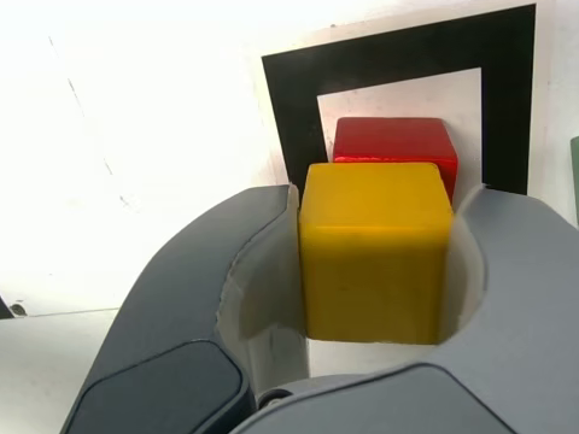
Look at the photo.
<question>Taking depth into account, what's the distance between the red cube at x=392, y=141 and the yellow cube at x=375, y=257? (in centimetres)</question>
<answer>6.4</answer>
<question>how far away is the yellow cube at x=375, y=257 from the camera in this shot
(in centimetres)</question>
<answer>11.3</answer>
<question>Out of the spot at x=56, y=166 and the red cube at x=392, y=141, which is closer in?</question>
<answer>red cube at x=392, y=141</answer>
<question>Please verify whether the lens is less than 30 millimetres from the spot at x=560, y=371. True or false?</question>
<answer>False</answer>
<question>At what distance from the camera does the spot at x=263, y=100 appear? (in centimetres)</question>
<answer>18.8</answer>
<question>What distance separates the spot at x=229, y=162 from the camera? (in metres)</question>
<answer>0.202</answer>
